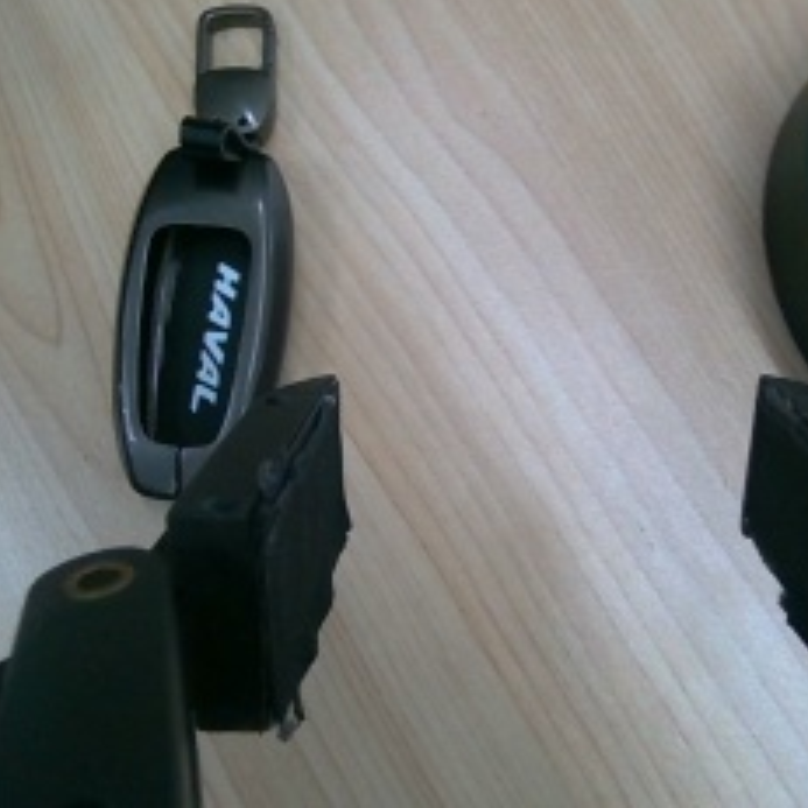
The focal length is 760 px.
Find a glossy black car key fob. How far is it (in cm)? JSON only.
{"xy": [208, 274], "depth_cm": 18.4}
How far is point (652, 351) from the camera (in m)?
0.199
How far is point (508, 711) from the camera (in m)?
0.182
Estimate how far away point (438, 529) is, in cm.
19.0
